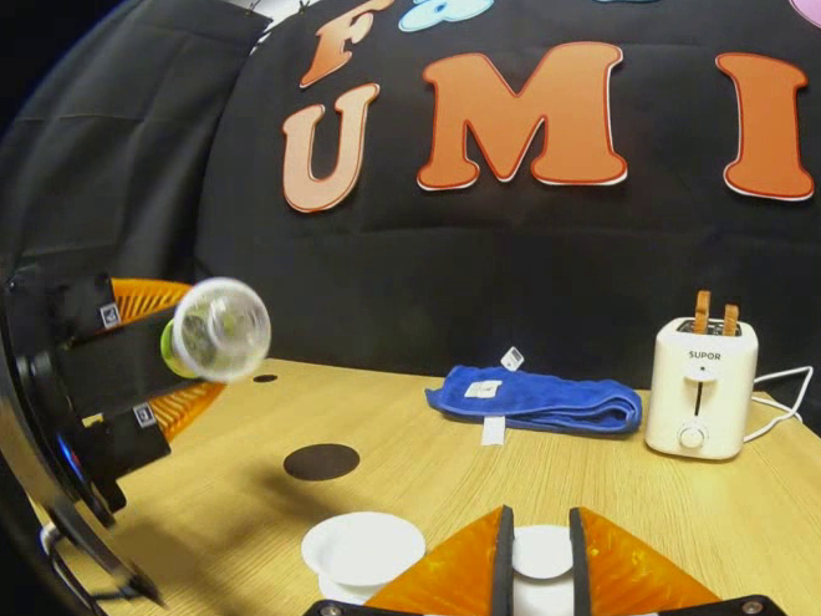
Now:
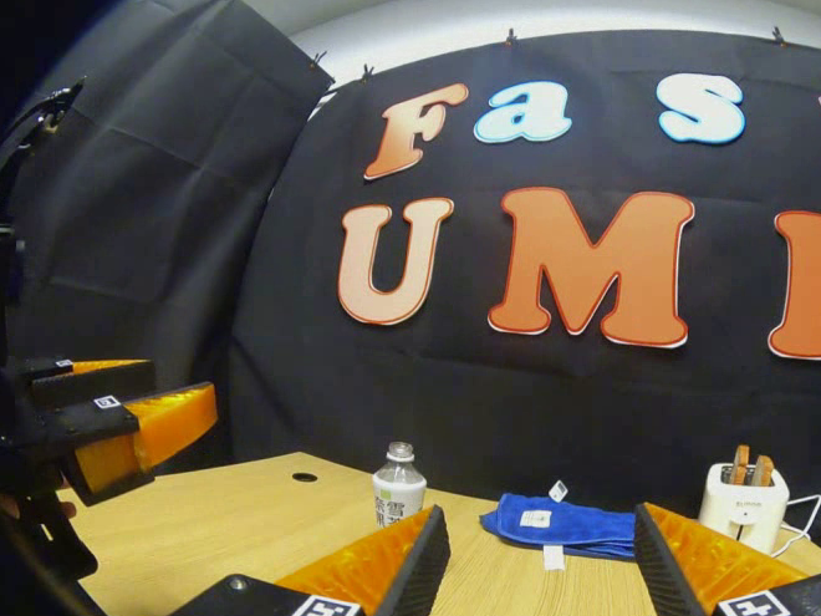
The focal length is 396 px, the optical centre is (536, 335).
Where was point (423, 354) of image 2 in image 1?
[363, 229]
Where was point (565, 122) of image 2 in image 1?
[487, 2]
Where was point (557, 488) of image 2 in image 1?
[511, 356]
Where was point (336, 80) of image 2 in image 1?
[274, 19]
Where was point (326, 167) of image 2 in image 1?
[267, 89]
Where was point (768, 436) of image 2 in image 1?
[736, 286]
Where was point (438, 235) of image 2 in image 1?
[366, 116]
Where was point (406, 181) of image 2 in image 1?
[337, 79]
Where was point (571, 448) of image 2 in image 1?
[520, 309]
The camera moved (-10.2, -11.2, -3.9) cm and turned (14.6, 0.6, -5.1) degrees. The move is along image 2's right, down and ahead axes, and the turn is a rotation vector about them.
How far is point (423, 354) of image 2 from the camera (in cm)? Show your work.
In image 1: (363, 229)
Lens distortion: too large to triangulate
Depth by eye ~ 73.0 cm
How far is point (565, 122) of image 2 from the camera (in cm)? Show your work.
In image 1: (487, 2)
Lens distortion: too large to triangulate
Depth by eye ~ 72.1 cm
